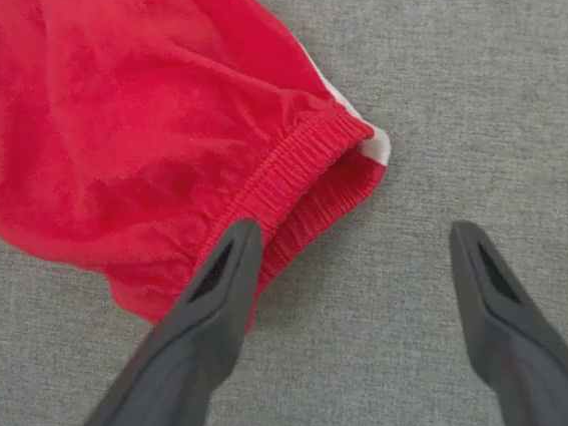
Can you estimate how far pixel (525,344) is from the gathered elastic hem seen at (307,176)?
Answer: 0.096 m
how far away is the garment seen at (46,61) from pixel (461,420)
Answer: 0.205 m
How far off is pixel (419,335) from pixel (277,156)?
Answer: 0.087 m
